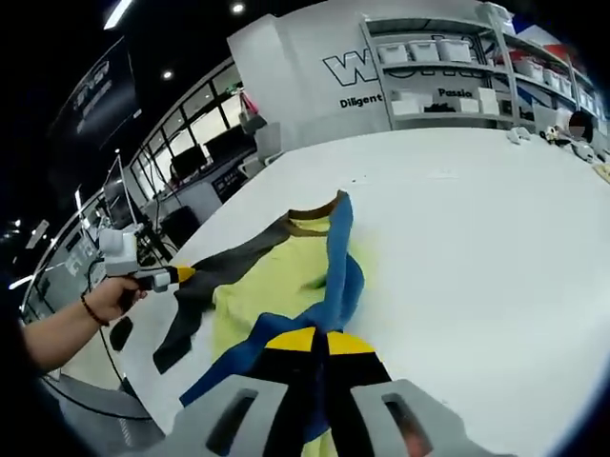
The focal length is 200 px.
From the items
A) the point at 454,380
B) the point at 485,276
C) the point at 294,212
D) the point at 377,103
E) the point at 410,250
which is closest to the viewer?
the point at 454,380

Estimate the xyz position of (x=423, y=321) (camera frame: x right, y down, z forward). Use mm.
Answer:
(106, 82, 165)

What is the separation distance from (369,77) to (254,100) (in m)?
1.44

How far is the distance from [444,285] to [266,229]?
0.32 metres

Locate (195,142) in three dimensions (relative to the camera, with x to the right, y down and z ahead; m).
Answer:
(-2.429, -1.936, 3.215)

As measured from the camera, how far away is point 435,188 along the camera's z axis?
13.33 inches

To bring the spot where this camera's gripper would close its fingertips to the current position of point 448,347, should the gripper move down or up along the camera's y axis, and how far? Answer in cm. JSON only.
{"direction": "down", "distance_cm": 4.4}

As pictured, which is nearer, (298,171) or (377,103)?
(298,171)

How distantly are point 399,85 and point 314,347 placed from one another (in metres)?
2.67

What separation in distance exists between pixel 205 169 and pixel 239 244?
7.831ft

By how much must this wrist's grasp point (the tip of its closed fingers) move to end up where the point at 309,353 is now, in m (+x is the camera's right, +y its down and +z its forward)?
(-0.014, -0.002, -0.047)

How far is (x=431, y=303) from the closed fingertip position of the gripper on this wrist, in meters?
0.12

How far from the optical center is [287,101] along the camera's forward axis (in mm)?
2042

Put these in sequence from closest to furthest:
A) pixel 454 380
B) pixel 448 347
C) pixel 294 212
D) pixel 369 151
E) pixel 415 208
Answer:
pixel 454 380
pixel 448 347
pixel 415 208
pixel 294 212
pixel 369 151

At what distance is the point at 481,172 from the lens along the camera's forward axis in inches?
13.12

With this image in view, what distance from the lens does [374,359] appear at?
7.6 centimetres

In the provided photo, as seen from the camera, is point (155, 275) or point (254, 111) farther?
point (254, 111)

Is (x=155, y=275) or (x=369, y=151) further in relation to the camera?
(x=369, y=151)

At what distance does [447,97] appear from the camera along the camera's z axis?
5.246 ft

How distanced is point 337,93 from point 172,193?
2.45m

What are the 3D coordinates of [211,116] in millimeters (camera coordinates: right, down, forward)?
(-1928, -2236, 2847)

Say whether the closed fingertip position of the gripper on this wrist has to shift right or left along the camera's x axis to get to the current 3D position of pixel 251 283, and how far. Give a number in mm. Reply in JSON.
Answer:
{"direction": "left", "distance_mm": 102}

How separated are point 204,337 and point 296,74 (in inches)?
103.83

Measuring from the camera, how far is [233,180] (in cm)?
204.3

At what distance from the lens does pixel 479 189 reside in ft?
0.95

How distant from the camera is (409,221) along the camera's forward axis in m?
0.29

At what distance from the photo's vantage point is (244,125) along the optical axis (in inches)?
83.63
